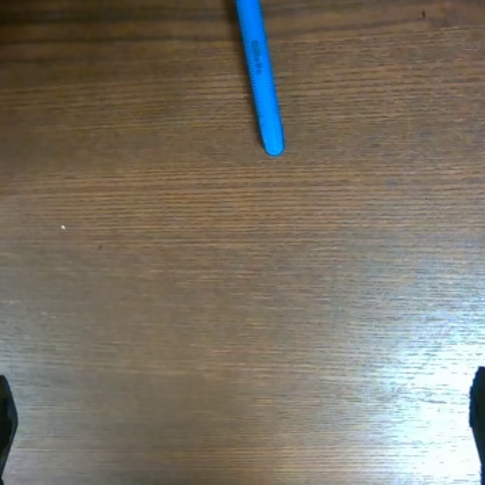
[INFO] jaw tip to the blue razor at (254, 44) distance: 16.5 cm.
